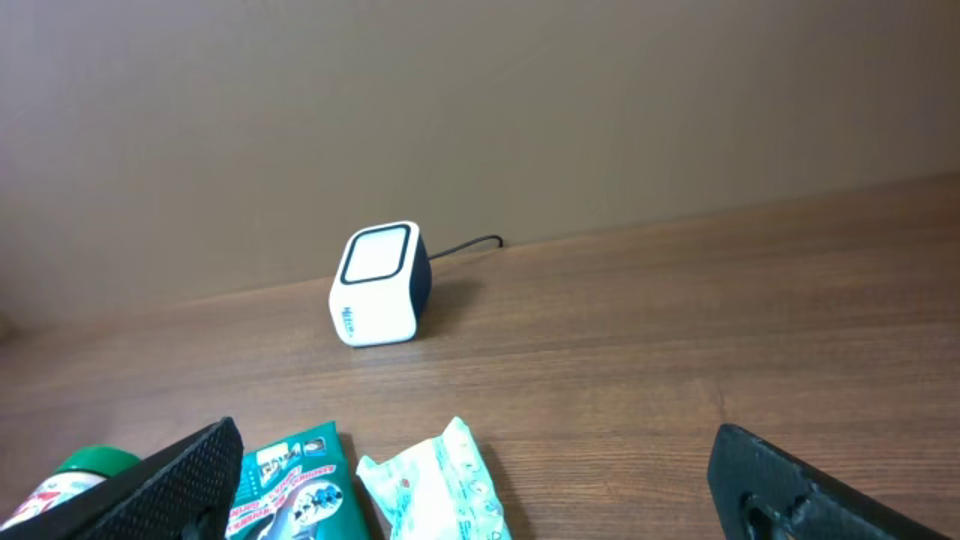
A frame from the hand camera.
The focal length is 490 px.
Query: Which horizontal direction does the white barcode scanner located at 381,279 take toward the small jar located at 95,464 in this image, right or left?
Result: left
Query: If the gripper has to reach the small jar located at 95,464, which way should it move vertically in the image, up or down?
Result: down
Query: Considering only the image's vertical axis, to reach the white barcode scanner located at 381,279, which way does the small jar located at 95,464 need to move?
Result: up
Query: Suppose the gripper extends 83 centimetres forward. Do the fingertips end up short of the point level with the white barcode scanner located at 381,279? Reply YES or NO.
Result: NO
